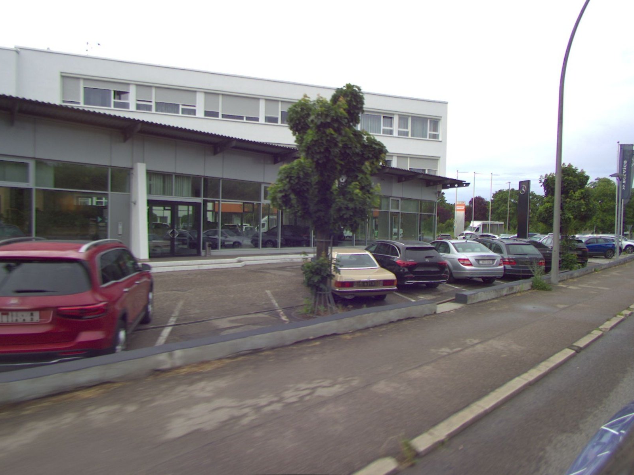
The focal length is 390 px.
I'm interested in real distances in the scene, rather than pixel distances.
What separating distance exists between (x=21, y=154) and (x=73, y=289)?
1141cm

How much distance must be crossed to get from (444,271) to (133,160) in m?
12.0

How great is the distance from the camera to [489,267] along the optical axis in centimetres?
1289

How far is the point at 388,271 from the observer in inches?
394

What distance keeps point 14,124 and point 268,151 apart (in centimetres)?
1010

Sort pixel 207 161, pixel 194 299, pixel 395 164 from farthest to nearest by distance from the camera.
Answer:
pixel 395 164 → pixel 207 161 → pixel 194 299

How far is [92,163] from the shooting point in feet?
46.5

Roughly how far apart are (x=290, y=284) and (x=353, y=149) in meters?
5.84

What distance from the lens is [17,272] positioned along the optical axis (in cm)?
472

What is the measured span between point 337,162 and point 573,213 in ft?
51.8

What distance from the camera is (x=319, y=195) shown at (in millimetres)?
8708

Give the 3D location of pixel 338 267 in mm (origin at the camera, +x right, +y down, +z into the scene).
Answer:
(563, 756, 10363)

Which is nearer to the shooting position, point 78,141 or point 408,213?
point 78,141

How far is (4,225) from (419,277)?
43.9ft

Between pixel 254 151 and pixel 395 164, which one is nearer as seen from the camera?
pixel 254 151

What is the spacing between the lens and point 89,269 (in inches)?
176

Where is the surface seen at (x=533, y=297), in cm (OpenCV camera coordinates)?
(493, 132, 925)

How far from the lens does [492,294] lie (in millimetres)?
8880

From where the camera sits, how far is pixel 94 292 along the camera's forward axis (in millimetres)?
4391

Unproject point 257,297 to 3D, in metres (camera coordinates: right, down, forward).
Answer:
(-1.59, 1.55, 10.50)

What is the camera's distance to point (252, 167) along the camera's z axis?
61.6 ft

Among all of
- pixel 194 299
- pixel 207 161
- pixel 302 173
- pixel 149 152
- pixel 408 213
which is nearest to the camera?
pixel 302 173

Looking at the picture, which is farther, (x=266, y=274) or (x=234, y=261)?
(x=234, y=261)
